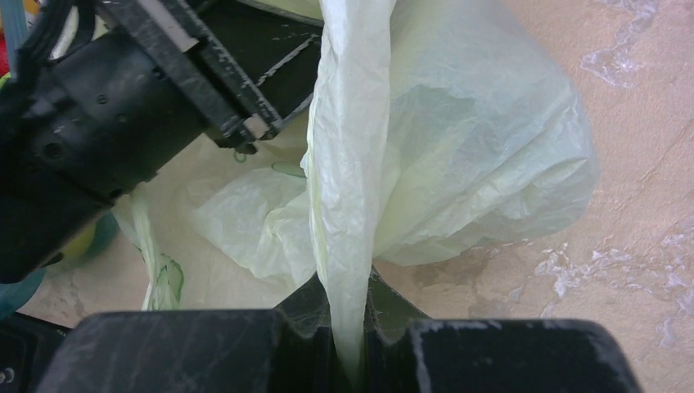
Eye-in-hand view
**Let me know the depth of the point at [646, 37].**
8.0 in

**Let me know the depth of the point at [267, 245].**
8.7 in

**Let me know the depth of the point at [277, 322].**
1.4 in

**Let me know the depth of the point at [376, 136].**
3.9 in

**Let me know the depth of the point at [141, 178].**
6.2 in

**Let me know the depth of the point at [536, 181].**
6.2 in

